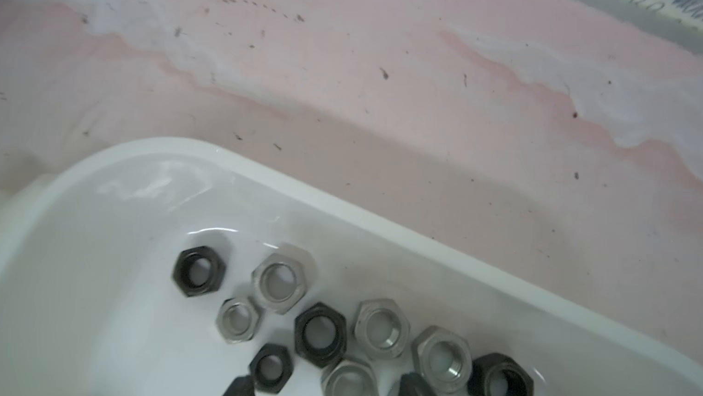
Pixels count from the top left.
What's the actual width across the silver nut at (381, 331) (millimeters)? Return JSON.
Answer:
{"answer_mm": 27}
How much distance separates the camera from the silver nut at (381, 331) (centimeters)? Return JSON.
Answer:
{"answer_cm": 15.1}
